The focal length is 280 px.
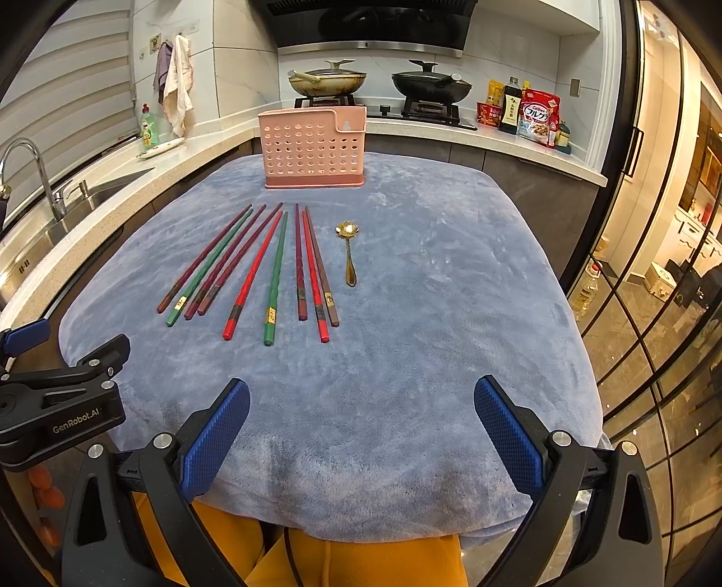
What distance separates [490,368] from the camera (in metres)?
0.223

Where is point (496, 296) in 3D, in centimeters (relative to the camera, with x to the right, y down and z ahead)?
(14.8, -0.7, 28.7)

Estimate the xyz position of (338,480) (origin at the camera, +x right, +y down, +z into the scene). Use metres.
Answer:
(-0.016, 0.118, 0.160)

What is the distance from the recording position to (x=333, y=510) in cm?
14.6

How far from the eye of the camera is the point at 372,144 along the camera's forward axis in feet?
2.652

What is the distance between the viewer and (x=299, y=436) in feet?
0.588

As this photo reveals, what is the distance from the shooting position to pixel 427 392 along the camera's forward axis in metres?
0.208

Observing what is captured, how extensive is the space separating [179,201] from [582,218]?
132.7 centimetres

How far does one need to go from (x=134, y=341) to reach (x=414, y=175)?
22.05 inches

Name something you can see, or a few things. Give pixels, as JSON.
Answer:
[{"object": "glass door", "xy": [654, 271]}]

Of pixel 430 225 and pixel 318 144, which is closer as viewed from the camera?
pixel 430 225

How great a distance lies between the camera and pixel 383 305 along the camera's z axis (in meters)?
0.271

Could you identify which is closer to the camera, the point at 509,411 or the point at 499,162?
the point at 509,411

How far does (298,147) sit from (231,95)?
29.78 inches

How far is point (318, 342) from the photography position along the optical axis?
24.0 centimetres

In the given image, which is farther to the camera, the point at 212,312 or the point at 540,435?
the point at 212,312

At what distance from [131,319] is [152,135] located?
1055 millimetres

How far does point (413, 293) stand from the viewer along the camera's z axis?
285 mm
